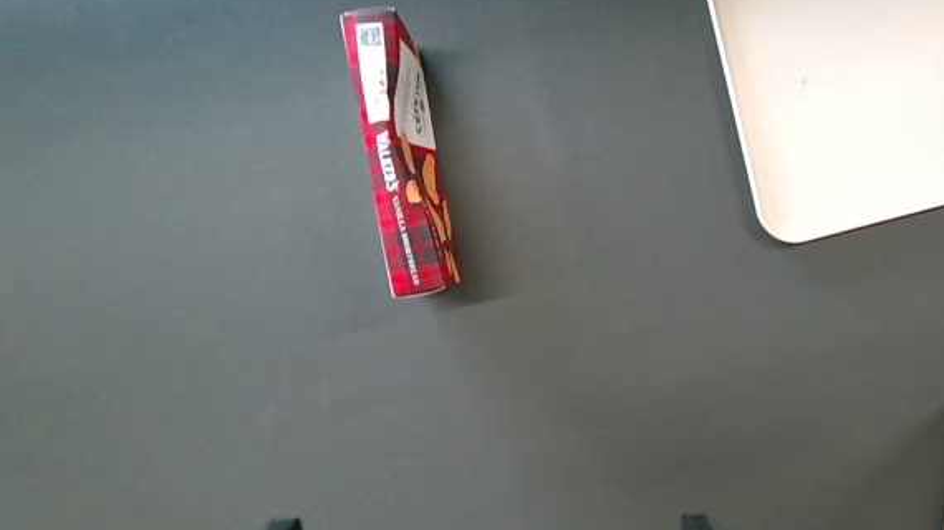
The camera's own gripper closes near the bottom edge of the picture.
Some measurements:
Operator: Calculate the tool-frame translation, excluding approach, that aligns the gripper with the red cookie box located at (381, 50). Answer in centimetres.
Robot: 9.8 left / 19.2 up
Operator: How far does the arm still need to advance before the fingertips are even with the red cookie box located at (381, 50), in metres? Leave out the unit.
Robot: 0.341
